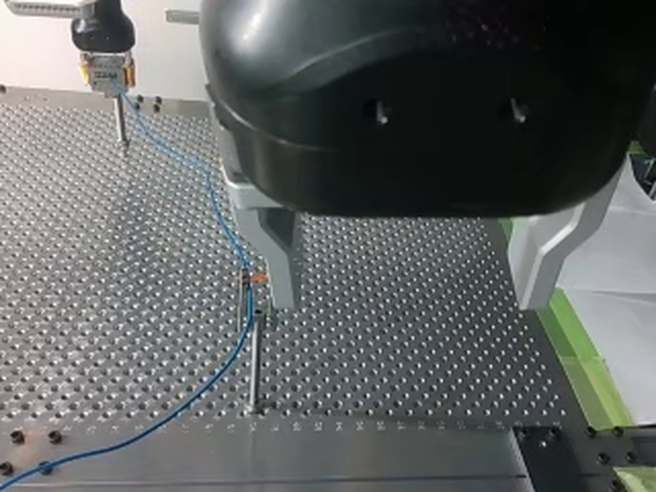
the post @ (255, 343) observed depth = 613mm
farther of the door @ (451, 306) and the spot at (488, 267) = not visible
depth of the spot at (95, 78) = 836mm
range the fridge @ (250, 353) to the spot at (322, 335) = no fridge in view
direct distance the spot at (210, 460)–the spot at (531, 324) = 396mm
